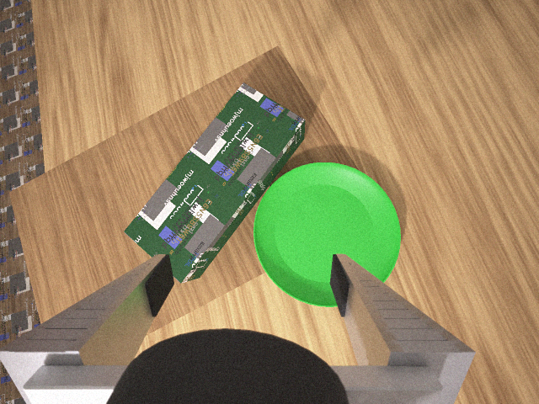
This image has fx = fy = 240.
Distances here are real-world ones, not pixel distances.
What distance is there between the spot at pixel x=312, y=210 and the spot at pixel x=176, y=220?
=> 144 mm
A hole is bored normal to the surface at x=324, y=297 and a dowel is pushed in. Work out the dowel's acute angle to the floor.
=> 54 deg
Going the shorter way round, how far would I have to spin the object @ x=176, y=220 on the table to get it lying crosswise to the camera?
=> 53 deg
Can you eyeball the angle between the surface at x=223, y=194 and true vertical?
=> 90 deg
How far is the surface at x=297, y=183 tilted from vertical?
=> 61 deg
